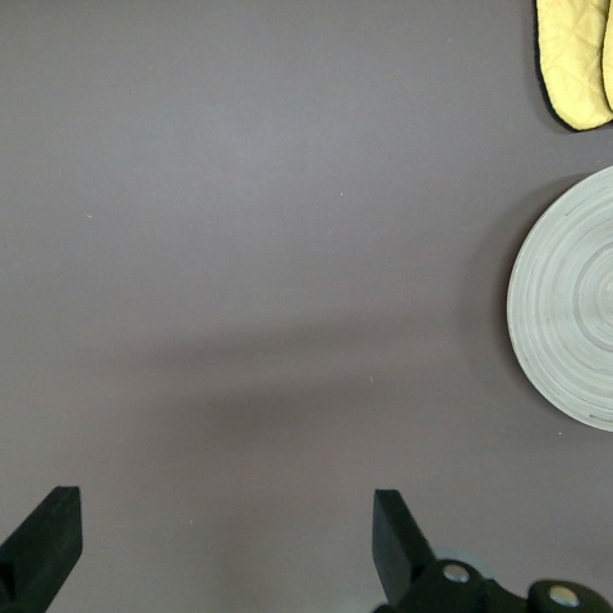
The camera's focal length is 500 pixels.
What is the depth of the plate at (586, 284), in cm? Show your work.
Real span ~ 26.5 cm
Edges: (586, 179), (586, 423)
Apparent span = 423 - 179 = 244 px
Distance from the camera = focal length * real span / apparent span = 500 * 26.5 / 244 = 54.3 cm
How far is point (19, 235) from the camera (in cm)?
55.0
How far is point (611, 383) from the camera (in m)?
0.548
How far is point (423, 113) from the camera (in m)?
0.523
